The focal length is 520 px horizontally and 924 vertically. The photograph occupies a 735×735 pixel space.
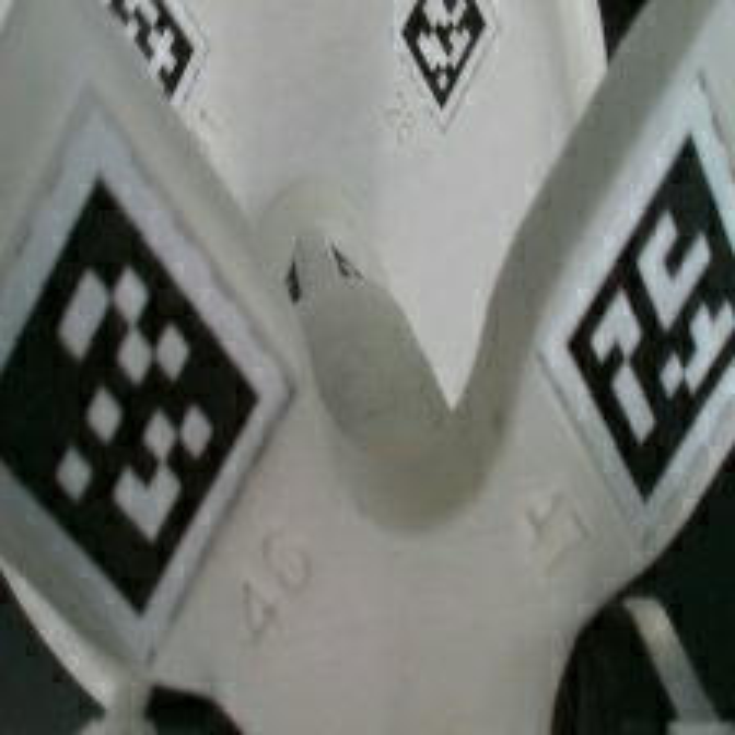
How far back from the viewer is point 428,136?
17.1 cm

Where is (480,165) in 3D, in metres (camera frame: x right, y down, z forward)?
(0.036, -0.037, 0.172)

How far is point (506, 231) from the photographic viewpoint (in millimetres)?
176

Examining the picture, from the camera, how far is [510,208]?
0.571ft

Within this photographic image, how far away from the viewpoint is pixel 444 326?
17.8 cm

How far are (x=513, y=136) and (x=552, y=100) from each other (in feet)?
0.046

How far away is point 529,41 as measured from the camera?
6.72 inches

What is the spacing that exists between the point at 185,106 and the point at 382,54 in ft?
0.196

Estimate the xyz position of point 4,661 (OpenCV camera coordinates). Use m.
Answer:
(-0.125, 0.057, 0.176)

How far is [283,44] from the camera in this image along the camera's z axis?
0.154m

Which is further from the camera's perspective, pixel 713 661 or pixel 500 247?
pixel 713 661

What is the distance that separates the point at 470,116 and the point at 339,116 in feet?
0.145

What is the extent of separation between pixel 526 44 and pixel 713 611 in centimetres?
19.5

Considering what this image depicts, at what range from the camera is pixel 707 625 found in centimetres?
25.8

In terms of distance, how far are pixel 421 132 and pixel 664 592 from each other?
6.94 inches

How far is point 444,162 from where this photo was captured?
0.172 metres

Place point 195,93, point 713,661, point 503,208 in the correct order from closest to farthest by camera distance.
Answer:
point 195,93
point 503,208
point 713,661

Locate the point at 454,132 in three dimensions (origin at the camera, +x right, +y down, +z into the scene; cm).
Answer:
(2.7, -4.3, 17.2)

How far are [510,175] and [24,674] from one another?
19.1 cm

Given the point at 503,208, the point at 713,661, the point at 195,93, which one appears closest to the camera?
the point at 195,93

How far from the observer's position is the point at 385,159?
168 millimetres

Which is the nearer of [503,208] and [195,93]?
[195,93]
